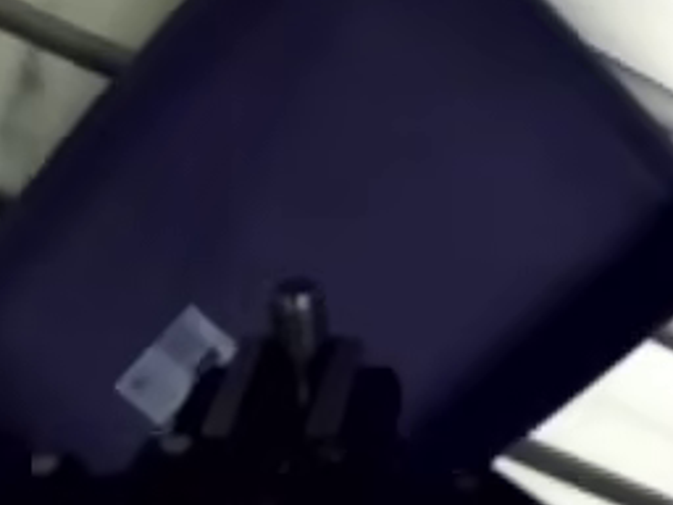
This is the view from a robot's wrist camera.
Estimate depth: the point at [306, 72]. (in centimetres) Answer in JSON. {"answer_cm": 23.3}
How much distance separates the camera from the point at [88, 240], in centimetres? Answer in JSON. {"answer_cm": 25.6}
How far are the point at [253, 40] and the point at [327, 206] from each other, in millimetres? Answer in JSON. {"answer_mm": 44}
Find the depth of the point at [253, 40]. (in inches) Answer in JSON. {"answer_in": 9.1}
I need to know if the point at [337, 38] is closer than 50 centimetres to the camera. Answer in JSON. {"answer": true}
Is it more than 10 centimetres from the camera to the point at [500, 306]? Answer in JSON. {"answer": true}
